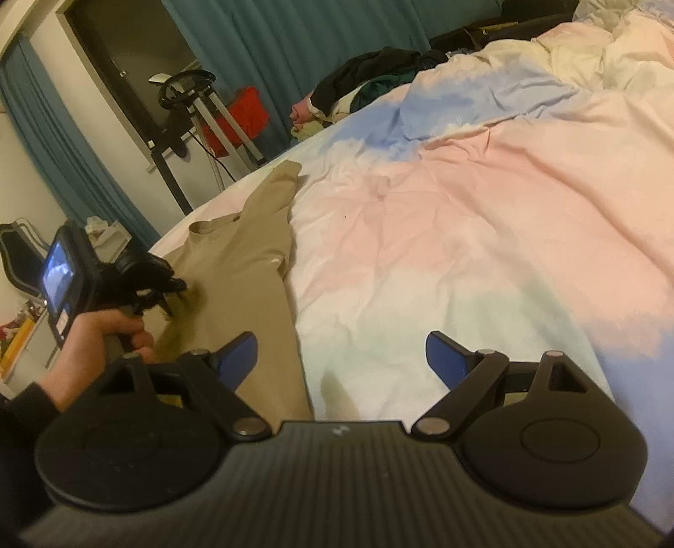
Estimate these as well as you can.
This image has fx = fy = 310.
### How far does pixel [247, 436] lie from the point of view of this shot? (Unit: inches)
approximately 2.2 inches

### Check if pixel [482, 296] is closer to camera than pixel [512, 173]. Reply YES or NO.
YES

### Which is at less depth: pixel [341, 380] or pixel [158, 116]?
pixel [341, 380]

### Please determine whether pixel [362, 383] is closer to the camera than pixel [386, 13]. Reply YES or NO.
YES

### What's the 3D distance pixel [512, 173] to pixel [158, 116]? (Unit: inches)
approximately 83.4 inches

